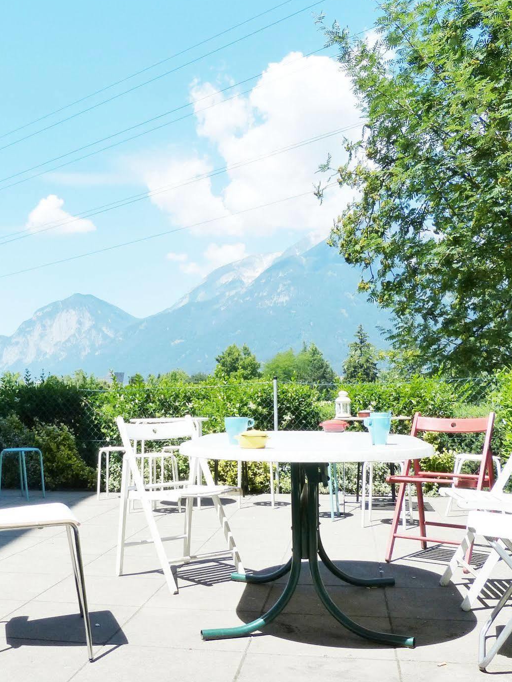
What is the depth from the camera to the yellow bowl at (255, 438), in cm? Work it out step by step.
Edges: (238, 438), (267, 440)
Actual size across the line of sight ≈ 12.9 cm
Size in pixels = sqrt((267 - 238)^2 + (440 - 438)^2) = 29 px
Focal length ≈ 710 px
Depth = focal length * actual size / size in pixels = 710 * 12.9 / 29 = 315.8 cm
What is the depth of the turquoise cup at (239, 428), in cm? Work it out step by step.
Edges: (224, 423), (254, 423)
Actual size across the line of sight ≈ 15.6 cm
Size in pixels = 254 - 224 = 30 px
Depth = focal length * actual size / size in pixels = 710 * 15.6 / 30 = 369.2 cm
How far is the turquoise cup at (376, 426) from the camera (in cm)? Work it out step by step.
Edges: (377, 411), (377, 445)
Actual size across the line of sight ≈ 15.8 cm
Size in pixels = 445 - 411 = 34 px
Depth = focal length * actual size / size in pixels = 710 * 15.8 / 34 = 329.9 cm
